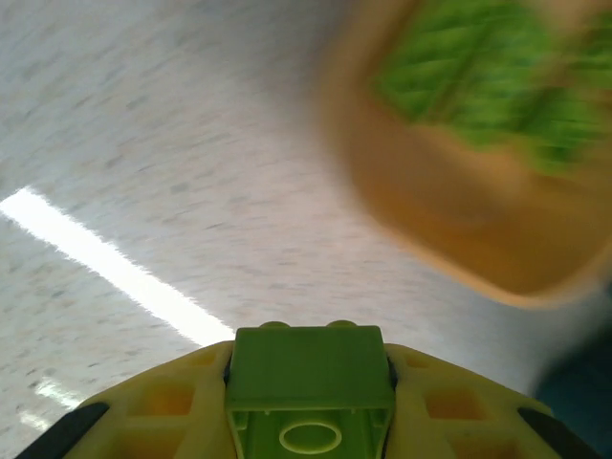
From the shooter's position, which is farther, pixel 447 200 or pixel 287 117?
pixel 447 200

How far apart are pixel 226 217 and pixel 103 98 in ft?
0.23

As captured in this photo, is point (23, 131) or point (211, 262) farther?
point (211, 262)

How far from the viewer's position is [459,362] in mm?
274

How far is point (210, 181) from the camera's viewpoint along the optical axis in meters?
0.17

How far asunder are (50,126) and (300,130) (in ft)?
0.33

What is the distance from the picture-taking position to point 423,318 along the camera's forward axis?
244 mm

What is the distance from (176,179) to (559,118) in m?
0.19

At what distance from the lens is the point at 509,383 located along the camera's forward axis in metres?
0.30

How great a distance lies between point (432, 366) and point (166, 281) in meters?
0.14

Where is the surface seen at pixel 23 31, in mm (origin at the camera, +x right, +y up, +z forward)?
(-100, 70, 130)

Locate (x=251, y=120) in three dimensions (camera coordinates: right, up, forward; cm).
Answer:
(-2.4, 4.8, 16.4)

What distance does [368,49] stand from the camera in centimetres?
16.3

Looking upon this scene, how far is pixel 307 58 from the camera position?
0.16 meters

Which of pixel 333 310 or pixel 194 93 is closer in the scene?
pixel 194 93

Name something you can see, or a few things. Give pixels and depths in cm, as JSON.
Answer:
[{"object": "green lego", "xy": [308, 367], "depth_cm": 7.1}]

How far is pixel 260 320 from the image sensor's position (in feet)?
0.68

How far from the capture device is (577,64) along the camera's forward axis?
184mm
